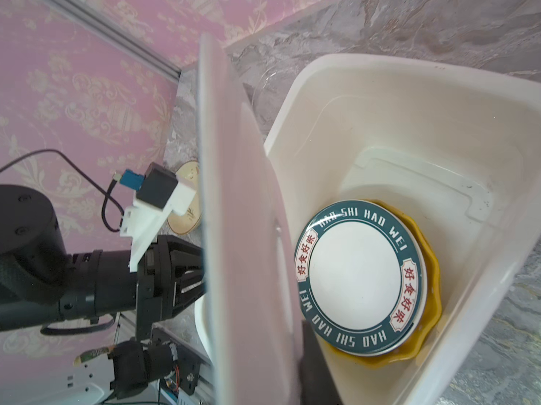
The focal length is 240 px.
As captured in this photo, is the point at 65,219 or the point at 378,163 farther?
the point at 65,219

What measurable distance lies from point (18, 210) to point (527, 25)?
1.808ft

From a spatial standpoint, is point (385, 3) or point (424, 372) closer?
point (424, 372)

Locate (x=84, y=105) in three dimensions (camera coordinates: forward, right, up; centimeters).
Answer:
(70.7, -51.7, 25.5)

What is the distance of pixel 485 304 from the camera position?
0.143 m

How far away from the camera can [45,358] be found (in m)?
0.683

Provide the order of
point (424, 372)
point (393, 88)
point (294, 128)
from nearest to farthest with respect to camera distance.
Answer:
point (424, 372)
point (393, 88)
point (294, 128)

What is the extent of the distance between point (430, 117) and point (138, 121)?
2.764 feet

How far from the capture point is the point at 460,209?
296 mm

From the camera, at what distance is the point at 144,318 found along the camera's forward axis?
0.785ft

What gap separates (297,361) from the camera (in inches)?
3.06

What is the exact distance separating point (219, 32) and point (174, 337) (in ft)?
2.459

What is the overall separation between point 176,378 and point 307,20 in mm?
789

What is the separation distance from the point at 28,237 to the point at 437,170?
0.420 metres

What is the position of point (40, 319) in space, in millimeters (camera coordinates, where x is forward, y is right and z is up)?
(219, -193, -92)

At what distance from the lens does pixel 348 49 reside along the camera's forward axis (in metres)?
0.439

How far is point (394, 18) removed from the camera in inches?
15.54

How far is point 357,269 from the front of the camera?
1.056 ft

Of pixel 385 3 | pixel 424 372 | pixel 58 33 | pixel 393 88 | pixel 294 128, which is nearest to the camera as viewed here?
pixel 424 372

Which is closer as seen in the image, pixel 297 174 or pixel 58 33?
pixel 297 174

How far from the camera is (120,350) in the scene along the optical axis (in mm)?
519

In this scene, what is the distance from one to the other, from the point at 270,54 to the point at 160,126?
1.609 feet

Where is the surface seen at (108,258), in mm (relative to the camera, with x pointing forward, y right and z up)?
(250, -158, -51)
